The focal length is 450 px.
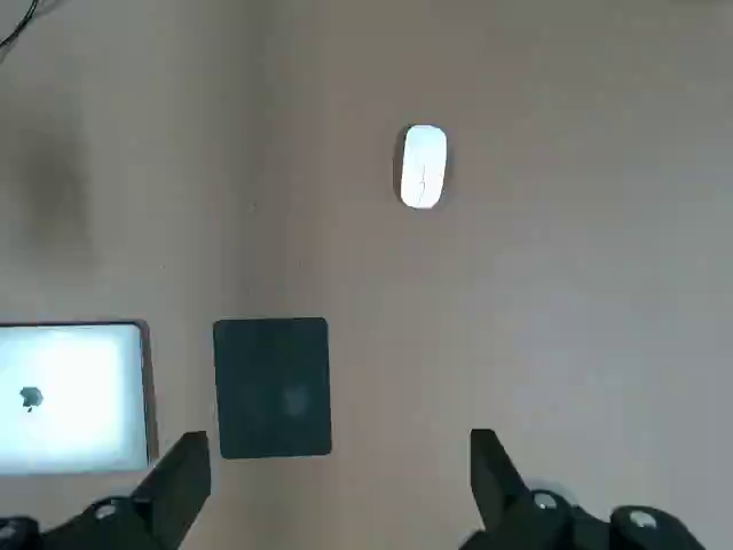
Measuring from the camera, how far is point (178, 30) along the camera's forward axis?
0.588 metres

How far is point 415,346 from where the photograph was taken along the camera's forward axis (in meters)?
0.641

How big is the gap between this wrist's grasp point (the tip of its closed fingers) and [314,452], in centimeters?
53.9

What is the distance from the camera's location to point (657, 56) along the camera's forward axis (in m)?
0.614

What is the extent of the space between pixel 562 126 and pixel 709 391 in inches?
17.92

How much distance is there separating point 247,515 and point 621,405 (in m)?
0.582

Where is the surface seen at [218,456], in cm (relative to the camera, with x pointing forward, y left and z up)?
(64.6, 21.9, -26.3)

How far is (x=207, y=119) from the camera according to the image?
0.601 metres

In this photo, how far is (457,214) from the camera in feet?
2.053

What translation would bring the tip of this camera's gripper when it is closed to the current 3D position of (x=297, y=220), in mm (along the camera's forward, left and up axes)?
(463, 90, 133)

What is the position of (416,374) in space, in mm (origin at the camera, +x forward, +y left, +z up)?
(645, -70, -141)

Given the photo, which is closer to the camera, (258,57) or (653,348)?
(258,57)

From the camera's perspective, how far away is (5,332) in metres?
0.613

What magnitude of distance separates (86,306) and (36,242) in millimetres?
110

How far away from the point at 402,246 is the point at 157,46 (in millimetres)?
427

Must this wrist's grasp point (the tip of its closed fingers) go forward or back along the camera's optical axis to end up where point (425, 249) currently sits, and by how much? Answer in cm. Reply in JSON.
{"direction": "forward", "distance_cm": 47.3}

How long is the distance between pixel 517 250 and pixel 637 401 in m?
0.297

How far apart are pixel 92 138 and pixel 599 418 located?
0.829 metres

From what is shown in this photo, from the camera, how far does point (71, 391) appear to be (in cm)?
62.4

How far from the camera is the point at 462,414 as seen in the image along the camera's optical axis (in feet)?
2.142

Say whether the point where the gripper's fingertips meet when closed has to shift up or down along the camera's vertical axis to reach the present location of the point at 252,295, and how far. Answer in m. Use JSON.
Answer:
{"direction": "up", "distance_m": 0.029}

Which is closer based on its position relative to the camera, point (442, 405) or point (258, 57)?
point (258, 57)

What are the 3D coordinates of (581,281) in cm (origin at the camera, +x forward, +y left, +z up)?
(64.0, -30.9, -0.6)

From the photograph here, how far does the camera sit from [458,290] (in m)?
0.636
